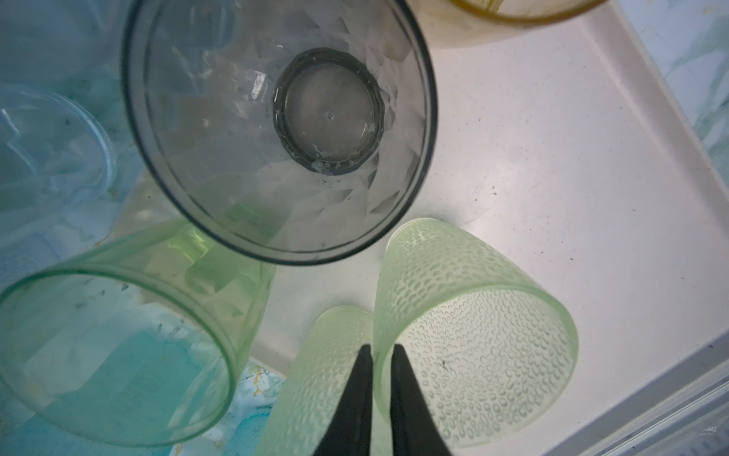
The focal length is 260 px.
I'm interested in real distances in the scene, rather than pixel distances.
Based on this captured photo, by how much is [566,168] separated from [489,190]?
0.045 meters

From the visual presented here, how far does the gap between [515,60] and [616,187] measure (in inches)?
3.84

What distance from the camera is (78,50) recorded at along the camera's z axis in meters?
0.123

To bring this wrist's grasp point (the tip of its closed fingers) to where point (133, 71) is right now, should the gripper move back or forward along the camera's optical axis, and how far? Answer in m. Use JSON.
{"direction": "back", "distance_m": 0.037}

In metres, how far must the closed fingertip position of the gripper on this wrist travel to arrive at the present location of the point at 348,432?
0.036

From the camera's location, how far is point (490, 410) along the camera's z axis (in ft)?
0.357

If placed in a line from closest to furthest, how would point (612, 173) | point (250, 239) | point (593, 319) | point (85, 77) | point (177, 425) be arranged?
1. point (250, 239)
2. point (177, 425)
3. point (85, 77)
4. point (612, 173)
5. point (593, 319)

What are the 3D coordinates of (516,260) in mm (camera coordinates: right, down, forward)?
(89, 30, 168)

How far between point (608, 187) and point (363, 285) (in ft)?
0.527

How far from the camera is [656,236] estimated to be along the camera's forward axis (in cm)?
16.7

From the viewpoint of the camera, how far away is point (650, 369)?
8.22 inches

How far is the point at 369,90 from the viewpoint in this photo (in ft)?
0.425

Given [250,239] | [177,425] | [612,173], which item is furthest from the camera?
[612,173]

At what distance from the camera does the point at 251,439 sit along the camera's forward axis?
18.8cm

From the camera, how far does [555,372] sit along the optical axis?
0.098 metres

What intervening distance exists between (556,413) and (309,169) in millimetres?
279

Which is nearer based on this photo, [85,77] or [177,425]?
[177,425]

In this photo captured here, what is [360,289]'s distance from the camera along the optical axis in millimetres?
171

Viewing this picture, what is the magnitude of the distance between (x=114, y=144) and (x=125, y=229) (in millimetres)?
44

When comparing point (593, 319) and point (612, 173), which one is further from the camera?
point (593, 319)

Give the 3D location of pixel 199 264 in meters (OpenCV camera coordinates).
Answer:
(-0.065, 0.018, 0.091)

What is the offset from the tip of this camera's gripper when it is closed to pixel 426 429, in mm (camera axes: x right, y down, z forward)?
(12, -3, -34)

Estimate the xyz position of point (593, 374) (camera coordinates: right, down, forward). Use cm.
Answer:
(17.3, 12.5, 20.8)

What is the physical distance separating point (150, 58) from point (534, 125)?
6.29 inches

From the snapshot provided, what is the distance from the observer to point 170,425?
0.328 feet

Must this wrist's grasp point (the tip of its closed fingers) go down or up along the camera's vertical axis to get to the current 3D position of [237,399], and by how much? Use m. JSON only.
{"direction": "down", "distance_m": 0.091}
